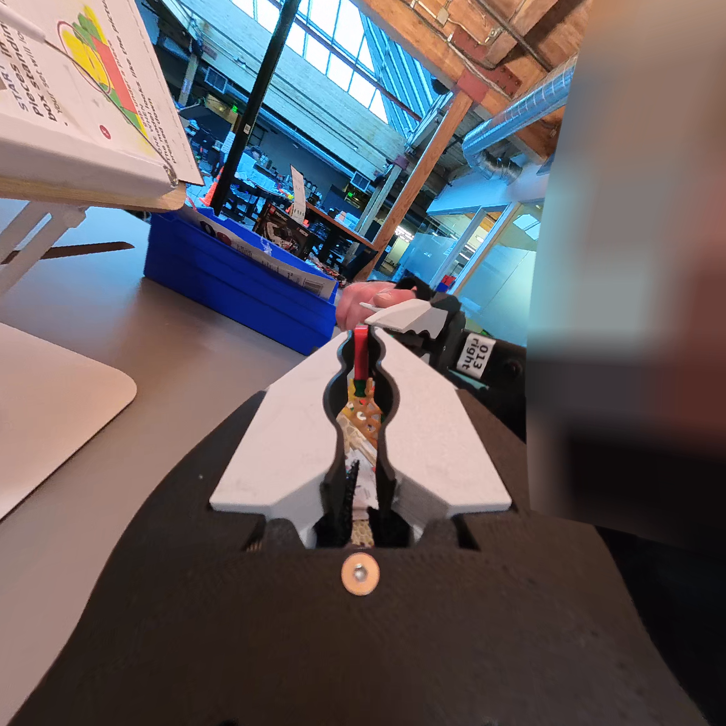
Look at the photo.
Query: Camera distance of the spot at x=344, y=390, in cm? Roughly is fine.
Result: 11cm or so.
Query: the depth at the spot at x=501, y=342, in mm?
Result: Looks like 283mm.
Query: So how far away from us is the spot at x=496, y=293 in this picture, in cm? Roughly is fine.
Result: Around 389cm.
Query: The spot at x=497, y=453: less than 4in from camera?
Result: yes
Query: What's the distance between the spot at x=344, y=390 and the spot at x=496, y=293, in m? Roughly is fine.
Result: Roughly 4.25m.
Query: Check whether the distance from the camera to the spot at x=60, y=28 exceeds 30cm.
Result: no
